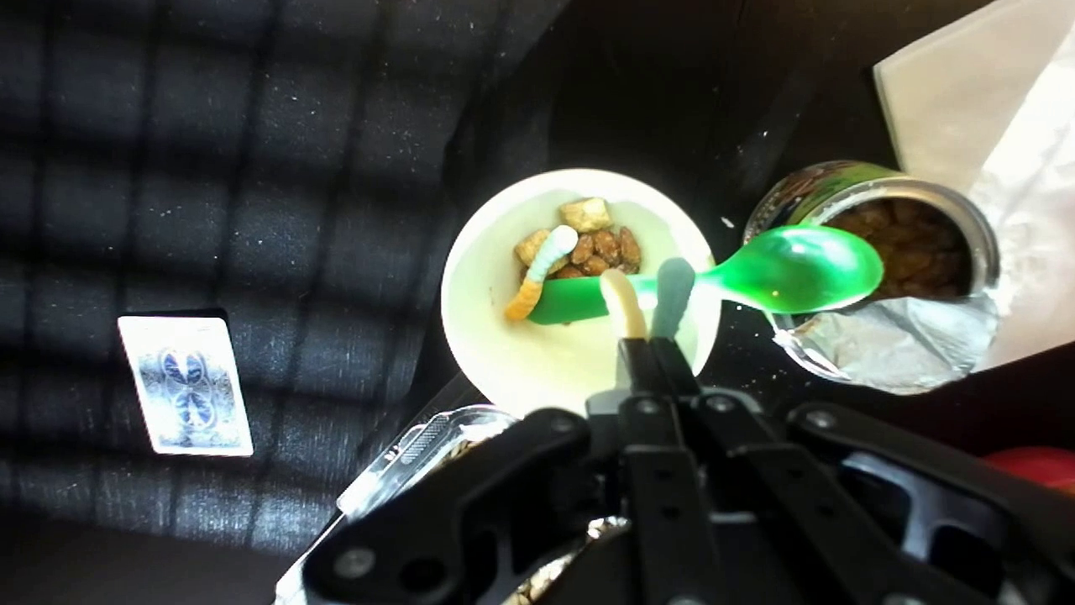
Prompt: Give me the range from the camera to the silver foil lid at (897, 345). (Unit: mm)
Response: 235 mm from the camera.

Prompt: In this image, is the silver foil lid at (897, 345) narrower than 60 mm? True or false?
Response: true

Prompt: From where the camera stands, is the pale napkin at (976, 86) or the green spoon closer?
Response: That's the green spoon.

